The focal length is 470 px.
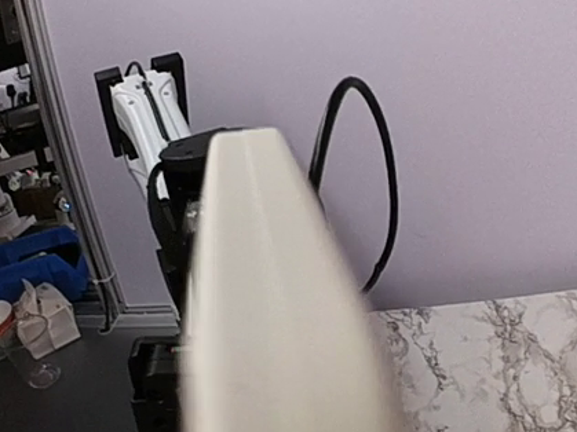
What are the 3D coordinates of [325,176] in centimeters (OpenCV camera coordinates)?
(5.4, -5.7, 69.3)

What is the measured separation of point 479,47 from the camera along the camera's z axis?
1.971 feet

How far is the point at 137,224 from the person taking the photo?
75.1 cm

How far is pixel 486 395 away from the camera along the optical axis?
20.77 inches

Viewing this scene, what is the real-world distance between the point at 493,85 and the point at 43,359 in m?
0.825

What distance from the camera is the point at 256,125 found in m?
0.668

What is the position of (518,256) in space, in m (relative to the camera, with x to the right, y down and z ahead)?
(0.381, 0.064, 0.722)

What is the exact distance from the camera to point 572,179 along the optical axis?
665 millimetres

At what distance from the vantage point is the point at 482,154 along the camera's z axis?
664 millimetres

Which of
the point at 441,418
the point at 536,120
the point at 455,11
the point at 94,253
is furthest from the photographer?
the point at 94,253

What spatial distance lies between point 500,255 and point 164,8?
637 millimetres

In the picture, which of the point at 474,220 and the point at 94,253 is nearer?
the point at 474,220

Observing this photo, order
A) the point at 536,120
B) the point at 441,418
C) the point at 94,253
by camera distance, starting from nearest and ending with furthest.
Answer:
the point at 441,418 < the point at 536,120 < the point at 94,253

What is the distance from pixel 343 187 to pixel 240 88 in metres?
0.208

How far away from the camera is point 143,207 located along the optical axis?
0.738 m

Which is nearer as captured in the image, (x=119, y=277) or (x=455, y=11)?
(x=455, y=11)

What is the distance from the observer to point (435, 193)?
2.271 ft

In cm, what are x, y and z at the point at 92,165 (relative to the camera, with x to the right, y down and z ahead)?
(-31.2, -8.2, 71.4)

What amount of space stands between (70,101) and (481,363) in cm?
71.2

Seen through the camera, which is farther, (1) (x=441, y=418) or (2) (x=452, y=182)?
(2) (x=452, y=182)

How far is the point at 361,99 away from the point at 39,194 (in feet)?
3.072

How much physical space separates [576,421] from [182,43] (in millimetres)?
708

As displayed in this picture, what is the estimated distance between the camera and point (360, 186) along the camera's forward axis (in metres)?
0.695
